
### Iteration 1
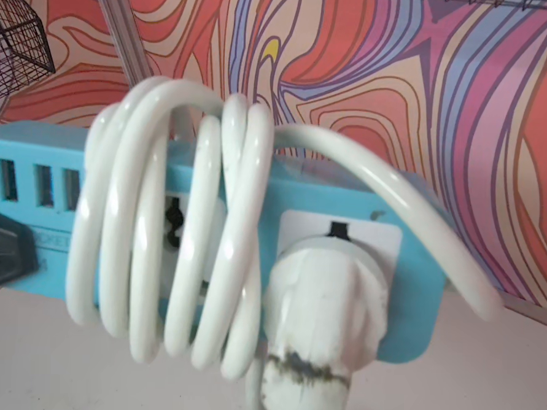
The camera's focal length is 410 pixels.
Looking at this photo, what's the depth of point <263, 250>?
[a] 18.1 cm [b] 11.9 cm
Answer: b

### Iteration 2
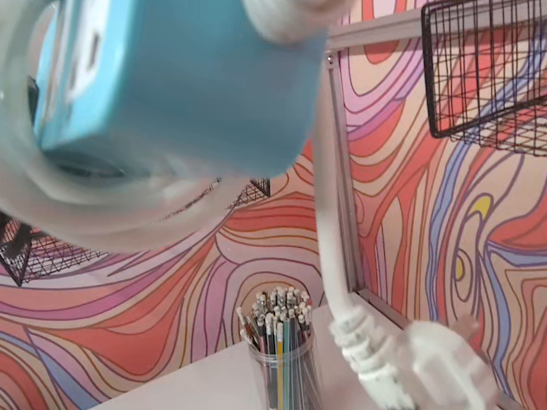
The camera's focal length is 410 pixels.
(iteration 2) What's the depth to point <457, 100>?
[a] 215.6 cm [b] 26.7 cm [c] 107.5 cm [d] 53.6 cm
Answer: d
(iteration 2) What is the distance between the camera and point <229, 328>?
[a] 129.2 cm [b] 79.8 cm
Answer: b

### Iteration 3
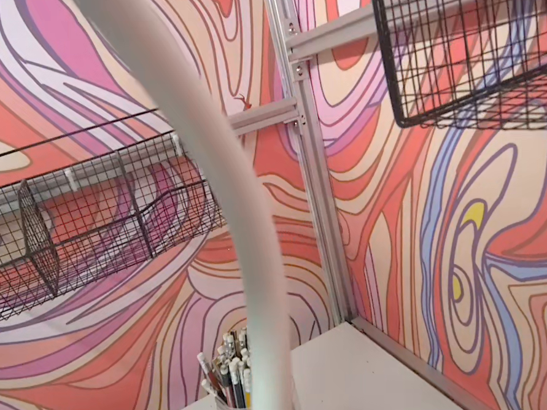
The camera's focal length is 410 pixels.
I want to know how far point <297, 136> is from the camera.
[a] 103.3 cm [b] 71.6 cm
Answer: b
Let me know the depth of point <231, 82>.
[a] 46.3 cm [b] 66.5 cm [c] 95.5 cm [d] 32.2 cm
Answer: b
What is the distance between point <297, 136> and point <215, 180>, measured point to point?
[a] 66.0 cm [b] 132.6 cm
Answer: a
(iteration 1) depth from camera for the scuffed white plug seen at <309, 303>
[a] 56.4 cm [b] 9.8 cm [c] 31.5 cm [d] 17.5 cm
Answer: b
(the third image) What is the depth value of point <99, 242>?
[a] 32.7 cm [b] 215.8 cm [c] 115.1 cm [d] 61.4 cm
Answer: d
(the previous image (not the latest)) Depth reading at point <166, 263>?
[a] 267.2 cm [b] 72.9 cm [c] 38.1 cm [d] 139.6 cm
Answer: b
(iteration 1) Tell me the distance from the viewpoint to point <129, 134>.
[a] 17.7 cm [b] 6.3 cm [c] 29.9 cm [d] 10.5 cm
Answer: d
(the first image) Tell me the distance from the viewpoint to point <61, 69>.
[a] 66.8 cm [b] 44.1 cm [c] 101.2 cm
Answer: a
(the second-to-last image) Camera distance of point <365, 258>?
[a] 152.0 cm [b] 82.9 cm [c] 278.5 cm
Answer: b
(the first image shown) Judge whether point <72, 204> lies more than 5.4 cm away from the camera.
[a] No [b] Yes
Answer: b
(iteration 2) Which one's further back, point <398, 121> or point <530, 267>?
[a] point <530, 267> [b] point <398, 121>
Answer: b
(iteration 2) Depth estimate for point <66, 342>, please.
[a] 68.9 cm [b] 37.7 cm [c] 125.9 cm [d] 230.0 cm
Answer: a
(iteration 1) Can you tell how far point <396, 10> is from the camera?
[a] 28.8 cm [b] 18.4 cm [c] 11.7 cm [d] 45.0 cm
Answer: d
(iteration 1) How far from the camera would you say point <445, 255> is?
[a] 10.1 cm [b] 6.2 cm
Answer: a
